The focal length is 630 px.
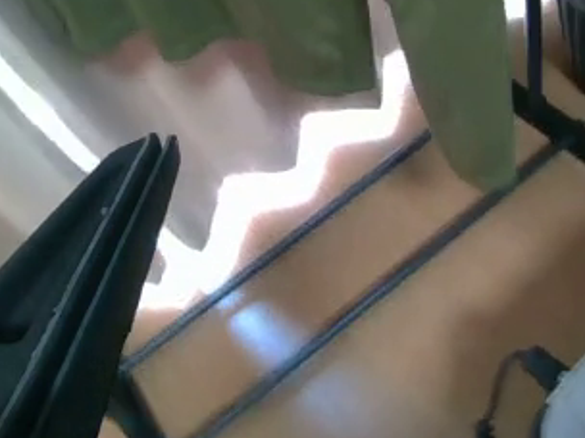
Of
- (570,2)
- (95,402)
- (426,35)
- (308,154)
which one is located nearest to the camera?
(95,402)

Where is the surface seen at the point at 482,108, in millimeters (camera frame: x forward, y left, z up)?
(485, -151, 89)

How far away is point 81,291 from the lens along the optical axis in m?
0.112

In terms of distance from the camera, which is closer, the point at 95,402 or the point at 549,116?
the point at 95,402

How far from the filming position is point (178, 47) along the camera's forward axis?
1.916 ft

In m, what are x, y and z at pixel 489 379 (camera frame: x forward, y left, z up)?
(0.743, -0.236, -0.191)

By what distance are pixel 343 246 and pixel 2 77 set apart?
0.470 meters

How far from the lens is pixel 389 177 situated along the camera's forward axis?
0.923 metres

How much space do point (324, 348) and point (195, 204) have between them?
0.269 meters

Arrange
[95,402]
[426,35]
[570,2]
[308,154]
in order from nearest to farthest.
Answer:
1. [95,402]
2. [426,35]
3. [570,2]
4. [308,154]

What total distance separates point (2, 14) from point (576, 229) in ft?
2.302

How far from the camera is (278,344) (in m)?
0.848

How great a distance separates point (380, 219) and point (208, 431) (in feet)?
1.171

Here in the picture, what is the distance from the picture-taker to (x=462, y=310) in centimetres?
79.3

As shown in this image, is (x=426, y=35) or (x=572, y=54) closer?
(x=426, y=35)

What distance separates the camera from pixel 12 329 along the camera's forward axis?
107 millimetres

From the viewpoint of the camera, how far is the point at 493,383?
738 mm

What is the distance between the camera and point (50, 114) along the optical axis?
2.271ft

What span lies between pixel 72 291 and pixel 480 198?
2.645 feet

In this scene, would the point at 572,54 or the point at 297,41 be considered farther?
the point at 572,54

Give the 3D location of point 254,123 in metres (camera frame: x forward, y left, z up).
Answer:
(0.863, 0.050, 0.132)

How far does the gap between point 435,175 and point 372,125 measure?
140 mm

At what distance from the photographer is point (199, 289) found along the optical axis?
36.56 inches
